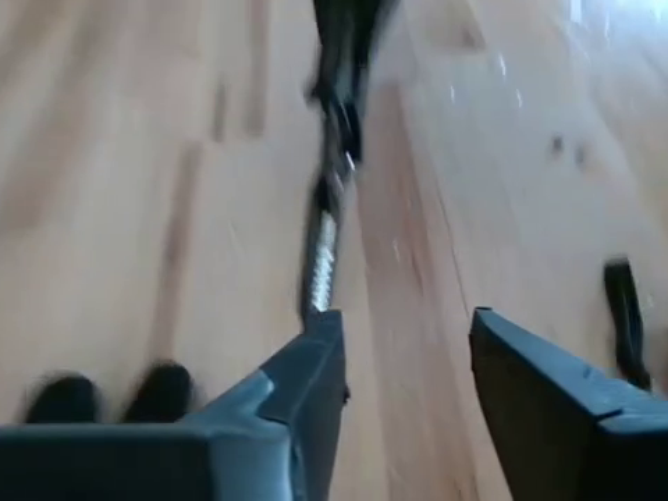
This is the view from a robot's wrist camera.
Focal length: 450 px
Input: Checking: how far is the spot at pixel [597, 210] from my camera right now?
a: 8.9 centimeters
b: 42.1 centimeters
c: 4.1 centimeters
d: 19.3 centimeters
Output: d: 19.3 centimeters
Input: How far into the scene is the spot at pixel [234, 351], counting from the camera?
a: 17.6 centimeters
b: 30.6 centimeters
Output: a: 17.6 centimeters
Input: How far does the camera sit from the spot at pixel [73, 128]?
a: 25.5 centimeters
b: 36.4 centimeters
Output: a: 25.5 centimeters
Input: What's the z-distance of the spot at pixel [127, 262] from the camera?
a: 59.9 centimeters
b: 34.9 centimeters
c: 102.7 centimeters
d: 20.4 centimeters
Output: d: 20.4 centimeters
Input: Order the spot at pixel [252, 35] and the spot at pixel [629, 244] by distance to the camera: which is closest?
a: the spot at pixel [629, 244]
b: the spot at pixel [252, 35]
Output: a: the spot at pixel [629, 244]
